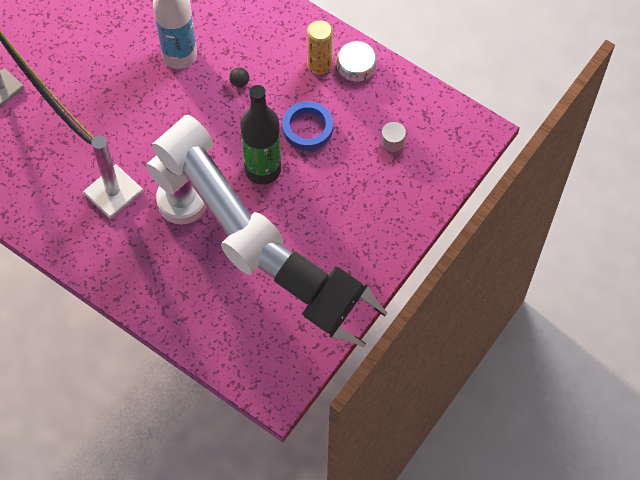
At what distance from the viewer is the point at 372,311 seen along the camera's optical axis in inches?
105.79

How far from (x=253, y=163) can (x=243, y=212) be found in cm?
29.0

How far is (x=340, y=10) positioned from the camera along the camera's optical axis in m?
3.927

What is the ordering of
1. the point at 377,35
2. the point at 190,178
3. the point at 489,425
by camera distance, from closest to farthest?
the point at 190,178 < the point at 489,425 < the point at 377,35

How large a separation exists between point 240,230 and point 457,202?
0.550 meters

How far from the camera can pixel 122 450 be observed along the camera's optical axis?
3361 millimetres

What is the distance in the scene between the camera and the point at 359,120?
2.875 m

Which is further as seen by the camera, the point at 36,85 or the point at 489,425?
the point at 489,425

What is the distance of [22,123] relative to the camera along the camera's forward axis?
286.8 centimetres

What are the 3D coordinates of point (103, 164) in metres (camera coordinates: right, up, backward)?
(-0.422, 0.147, -2.657)

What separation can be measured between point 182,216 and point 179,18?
0.403 metres

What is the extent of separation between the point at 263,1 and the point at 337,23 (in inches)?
6.80

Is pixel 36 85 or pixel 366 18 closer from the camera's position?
pixel 36 85

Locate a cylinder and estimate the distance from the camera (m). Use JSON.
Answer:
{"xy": [393, 136], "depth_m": 2.812}

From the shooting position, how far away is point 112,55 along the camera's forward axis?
294.2 cm

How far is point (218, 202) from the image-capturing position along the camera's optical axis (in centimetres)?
246.4

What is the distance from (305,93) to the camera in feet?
9.524

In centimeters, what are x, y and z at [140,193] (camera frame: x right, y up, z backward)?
(-36.8, 9.5, -279.2)
